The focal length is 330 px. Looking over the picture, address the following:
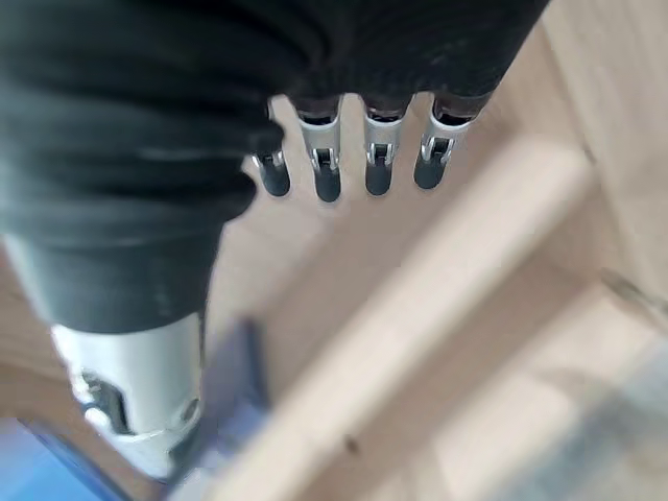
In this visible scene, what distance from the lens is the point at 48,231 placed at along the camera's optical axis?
0.061 m

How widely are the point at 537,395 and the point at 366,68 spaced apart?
45.8 cm

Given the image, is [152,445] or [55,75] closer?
[55,75]

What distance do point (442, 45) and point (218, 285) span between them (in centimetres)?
59.5

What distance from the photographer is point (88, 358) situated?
0.102 metres

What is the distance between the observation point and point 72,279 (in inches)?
2.80

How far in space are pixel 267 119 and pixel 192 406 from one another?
0.413 ft

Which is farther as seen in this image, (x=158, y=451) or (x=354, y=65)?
(x=158, y=451)

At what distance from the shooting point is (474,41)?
63 mm

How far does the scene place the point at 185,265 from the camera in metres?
0.080

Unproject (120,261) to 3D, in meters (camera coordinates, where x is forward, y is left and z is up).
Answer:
(0.070, 0.042, 0.001)

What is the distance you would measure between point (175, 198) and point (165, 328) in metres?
0.052

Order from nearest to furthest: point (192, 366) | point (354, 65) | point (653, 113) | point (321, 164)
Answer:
point (354, 65) → point (192, 366) → point (321, 164) → point (653, 113)

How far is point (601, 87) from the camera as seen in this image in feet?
0.695

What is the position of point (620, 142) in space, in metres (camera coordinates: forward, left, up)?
(0.236, -0.221, 0.090)

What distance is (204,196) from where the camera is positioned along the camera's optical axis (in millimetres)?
68

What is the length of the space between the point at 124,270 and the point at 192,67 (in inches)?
1.81

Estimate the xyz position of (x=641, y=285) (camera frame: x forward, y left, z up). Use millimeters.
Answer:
(340, -340, -20)

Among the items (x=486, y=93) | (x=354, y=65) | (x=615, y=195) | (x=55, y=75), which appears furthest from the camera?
(x=615, y=195)

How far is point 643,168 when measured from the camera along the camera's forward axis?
25.1 cm

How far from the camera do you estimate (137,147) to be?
55 millimetres

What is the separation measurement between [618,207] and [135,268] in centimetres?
35.5

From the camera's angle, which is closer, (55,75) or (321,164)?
(55,75)
